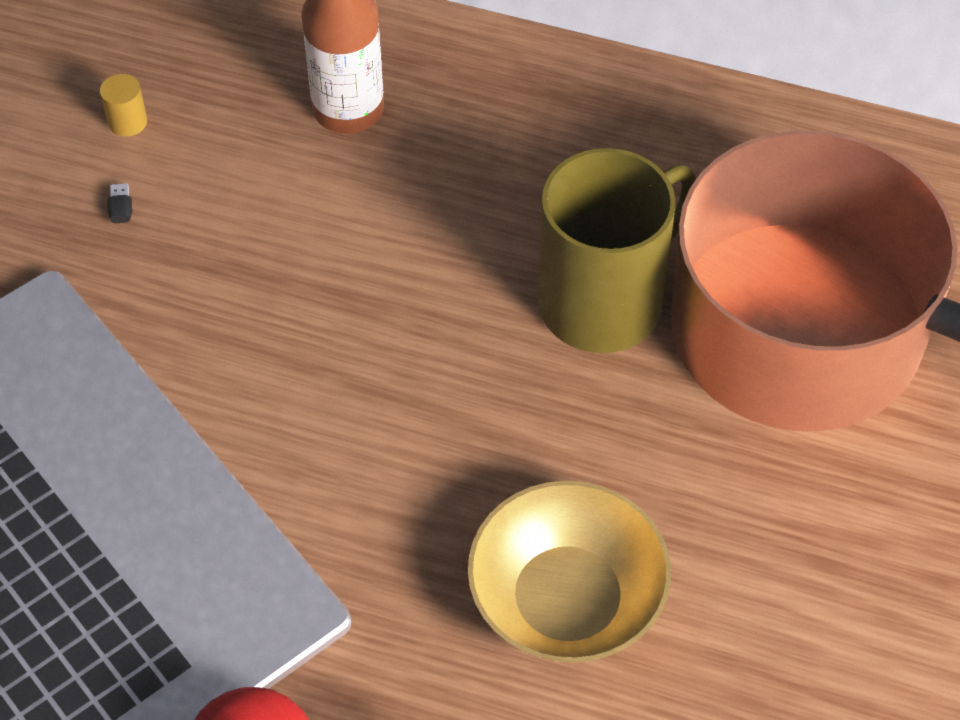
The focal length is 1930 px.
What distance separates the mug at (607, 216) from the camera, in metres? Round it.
1.3 m.
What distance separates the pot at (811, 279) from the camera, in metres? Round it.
1.3 m.
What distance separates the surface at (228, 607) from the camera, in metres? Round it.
1.1 m.
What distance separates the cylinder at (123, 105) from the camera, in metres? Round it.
1.3 m.
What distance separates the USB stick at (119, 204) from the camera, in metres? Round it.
1.3 m.
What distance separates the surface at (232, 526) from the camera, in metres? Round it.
1.2 m.
